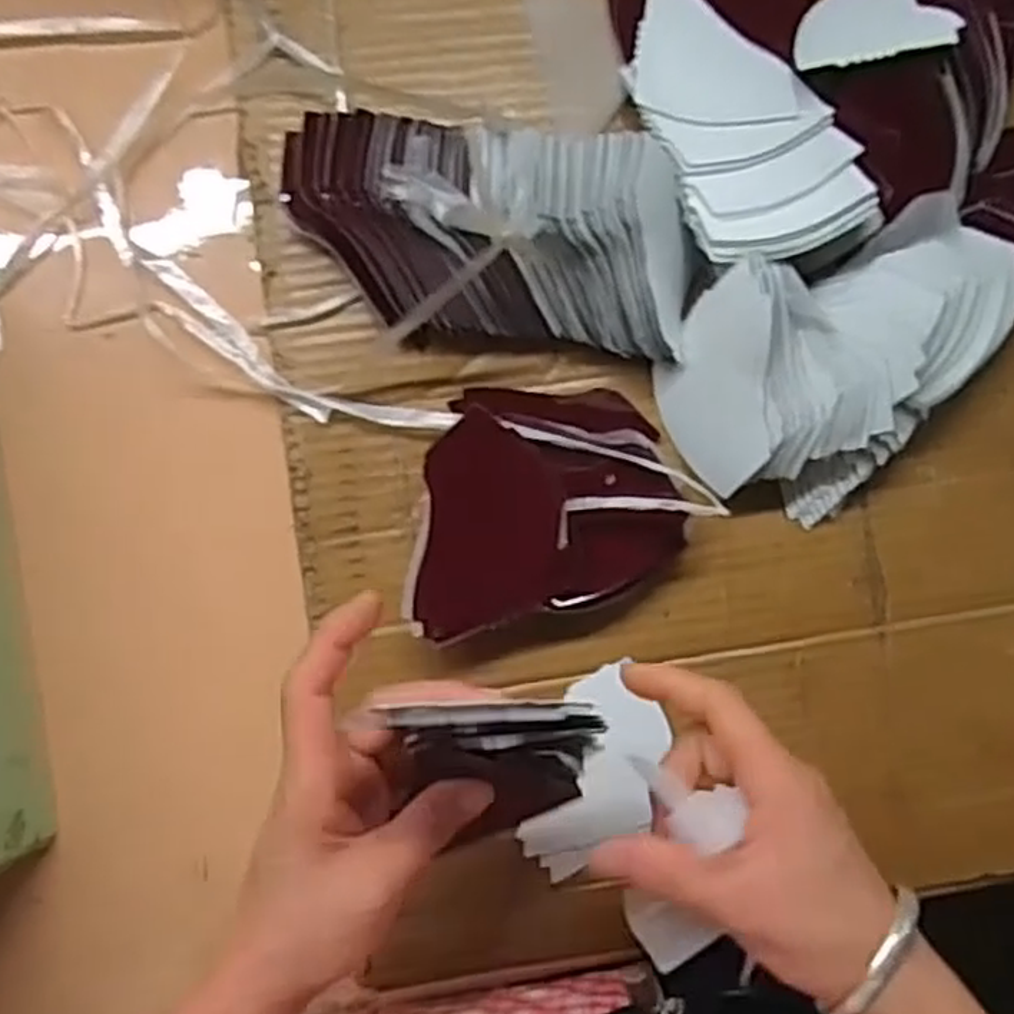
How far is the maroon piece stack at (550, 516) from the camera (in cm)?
46.1
